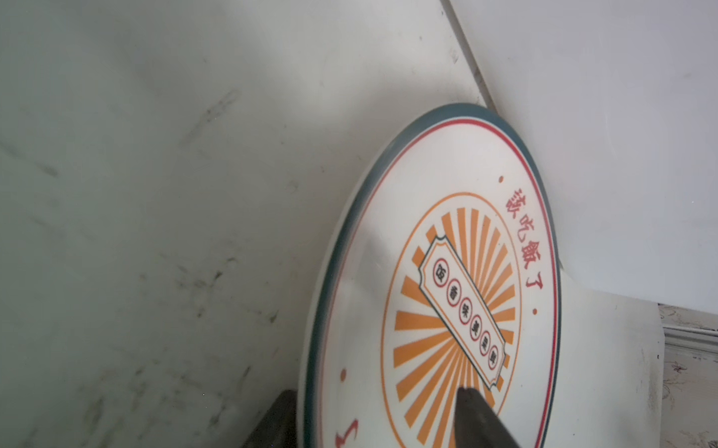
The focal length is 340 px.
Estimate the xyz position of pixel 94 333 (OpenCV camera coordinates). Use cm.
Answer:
(-5.1, 2.0, 7.0)

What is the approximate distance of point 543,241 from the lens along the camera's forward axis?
0.614 ft

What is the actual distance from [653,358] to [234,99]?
80.6cm

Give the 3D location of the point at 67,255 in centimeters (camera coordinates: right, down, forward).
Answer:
(-5.5, 0.5, 6.7)

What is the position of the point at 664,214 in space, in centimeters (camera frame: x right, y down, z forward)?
(15.3, -0.4, 15.8)

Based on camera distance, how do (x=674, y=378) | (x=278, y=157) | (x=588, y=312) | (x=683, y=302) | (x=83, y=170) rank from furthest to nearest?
(x=674, y=378), (x=588, y=312), (x=683, y=302), (x=278, y=157), (x=83, y=170)

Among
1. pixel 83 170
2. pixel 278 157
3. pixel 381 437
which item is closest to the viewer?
pixel 83 170

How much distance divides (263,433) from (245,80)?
0.079 meters

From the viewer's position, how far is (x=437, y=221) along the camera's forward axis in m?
0.133

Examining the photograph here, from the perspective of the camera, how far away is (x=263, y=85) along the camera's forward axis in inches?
3.58

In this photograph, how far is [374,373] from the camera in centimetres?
11.1

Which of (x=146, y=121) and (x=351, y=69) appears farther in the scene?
(x=351, y=69)

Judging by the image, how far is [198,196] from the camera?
81 mm

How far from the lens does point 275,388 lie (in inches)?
3.72

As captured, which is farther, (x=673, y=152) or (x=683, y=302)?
(x=683, y=302)

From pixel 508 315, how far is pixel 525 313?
0.018 meters

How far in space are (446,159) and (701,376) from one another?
3.172ft

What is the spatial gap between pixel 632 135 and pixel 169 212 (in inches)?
6.86

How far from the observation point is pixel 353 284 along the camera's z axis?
99 millimetres

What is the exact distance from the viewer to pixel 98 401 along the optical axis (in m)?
0.070

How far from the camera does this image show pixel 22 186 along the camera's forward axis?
0.063 m

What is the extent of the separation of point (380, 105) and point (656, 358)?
0.800 meters

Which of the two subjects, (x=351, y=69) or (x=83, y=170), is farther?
(x=351, y=69)
